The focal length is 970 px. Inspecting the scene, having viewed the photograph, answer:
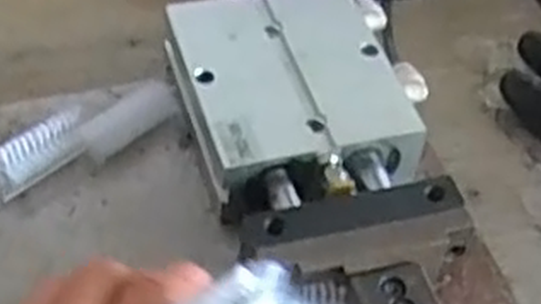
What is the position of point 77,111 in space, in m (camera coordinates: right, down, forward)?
(-0.092, -0.019, 0.461)

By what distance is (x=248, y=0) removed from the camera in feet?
1.61

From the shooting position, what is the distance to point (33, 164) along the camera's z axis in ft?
1.45

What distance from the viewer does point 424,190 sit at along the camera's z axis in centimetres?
41.6

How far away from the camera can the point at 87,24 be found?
21.32 inches

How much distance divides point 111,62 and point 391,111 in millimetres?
167

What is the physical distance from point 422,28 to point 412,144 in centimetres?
14.3

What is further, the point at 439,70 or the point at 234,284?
the point at 439,70

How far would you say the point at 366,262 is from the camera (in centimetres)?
38.4

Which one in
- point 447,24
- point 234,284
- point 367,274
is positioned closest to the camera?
point 234,284

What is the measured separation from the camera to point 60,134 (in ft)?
1.49

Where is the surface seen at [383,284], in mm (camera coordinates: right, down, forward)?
(44, 52, 380)

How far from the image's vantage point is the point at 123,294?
33.5 centimetres

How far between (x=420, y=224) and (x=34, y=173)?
17.6 centimetres

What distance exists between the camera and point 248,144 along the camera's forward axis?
16.73 inches

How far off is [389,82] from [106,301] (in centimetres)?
18.7

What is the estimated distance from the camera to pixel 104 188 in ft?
1.48

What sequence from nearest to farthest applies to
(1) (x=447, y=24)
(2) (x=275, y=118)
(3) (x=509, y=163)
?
1. (2) (x=275, y=118)
2. (3) (x=509, y=163)
3. (1) (x=447, y=24)

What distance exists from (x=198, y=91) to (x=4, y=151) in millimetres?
92

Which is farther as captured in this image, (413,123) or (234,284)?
(413,123)

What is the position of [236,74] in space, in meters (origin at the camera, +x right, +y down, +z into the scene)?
(-0.016, -0.036, 0.453)

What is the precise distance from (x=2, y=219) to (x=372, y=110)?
0.575ft

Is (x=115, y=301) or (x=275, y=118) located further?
(x=275, y=118)
